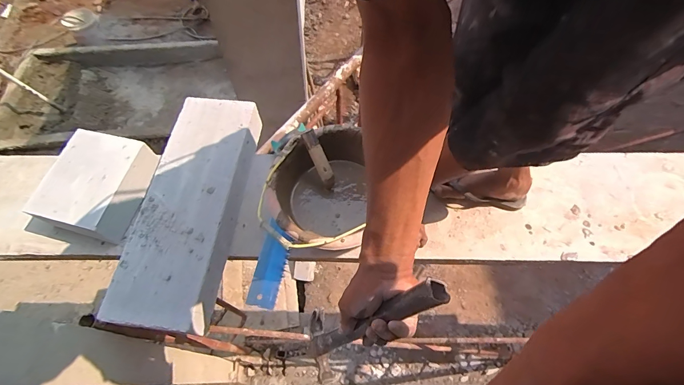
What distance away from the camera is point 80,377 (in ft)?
2.117

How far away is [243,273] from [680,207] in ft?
6.571

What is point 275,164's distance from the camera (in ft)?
2.268

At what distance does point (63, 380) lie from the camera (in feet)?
1.976

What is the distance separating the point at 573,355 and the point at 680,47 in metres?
0.366

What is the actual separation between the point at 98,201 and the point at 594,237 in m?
1.135

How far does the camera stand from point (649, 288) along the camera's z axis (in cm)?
18.0

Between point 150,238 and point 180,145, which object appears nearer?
point 150,238

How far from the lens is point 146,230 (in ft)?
2.306

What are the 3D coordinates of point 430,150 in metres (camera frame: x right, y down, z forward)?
(0.084, -0.040, 0.326)

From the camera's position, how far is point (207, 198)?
2.461 feet

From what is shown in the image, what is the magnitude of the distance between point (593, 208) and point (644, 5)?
2.039 ft

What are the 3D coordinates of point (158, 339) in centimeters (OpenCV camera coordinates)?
(-56.4, 45.1, 99.0)

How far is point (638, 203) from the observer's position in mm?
848

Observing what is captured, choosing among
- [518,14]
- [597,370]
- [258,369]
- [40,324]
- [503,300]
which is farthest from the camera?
[503,300]

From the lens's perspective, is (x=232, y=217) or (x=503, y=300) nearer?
(x=232, y=217)

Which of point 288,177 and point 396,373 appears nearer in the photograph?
point 288,177

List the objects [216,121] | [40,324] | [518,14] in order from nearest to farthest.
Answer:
[518,14]
[40,324]
[216,121]

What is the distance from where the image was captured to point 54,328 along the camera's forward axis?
2.025 ft

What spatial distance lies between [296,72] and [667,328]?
1.259m

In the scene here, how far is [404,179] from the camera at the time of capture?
1.081ft

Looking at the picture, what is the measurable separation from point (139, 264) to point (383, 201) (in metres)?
0.583

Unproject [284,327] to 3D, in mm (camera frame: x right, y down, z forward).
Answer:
(-358, 824, 2011)
